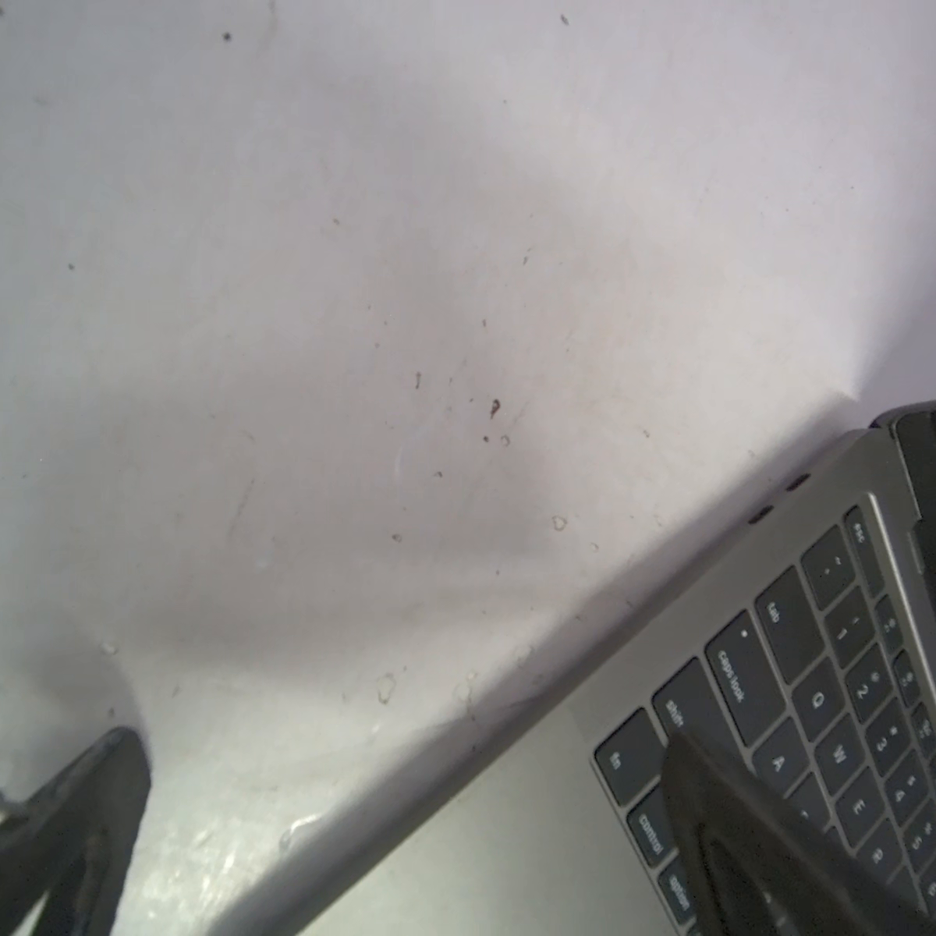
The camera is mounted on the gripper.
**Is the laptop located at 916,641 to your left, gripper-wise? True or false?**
false

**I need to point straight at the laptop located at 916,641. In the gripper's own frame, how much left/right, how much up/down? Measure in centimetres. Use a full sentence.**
Aligning the claw with the laptop located at 916,641 in the end effector's frame takes 14.9 cm right and 2.6 cm down.

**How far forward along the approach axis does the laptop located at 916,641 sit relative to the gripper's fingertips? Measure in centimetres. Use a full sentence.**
In the gripper's forward direction, the gap from the tips to the laptop located at 916,641 measures 5.3 cm.

